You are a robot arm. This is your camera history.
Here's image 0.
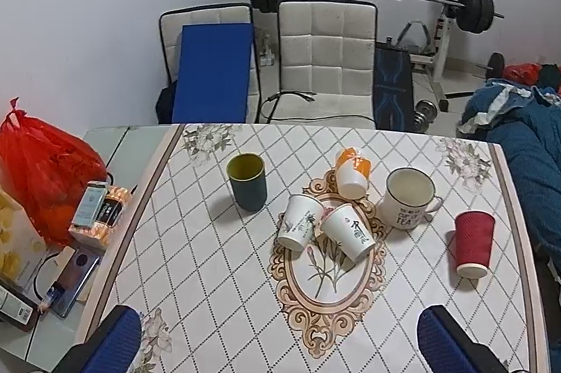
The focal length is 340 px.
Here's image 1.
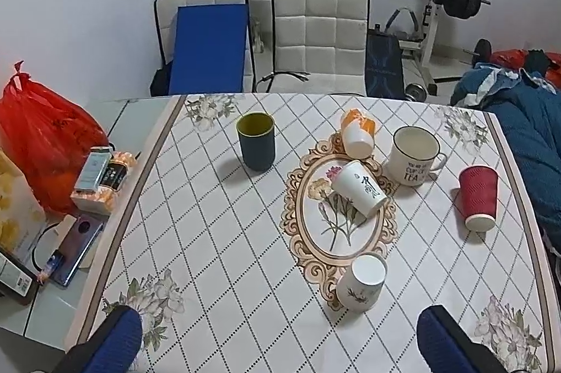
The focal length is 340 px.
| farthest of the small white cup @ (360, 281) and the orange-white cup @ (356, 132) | the orange-white cup |
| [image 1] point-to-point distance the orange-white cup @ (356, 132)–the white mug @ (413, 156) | 13 cm |
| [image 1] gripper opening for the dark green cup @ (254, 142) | 7 cm |
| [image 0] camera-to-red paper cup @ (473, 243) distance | 53 cm |
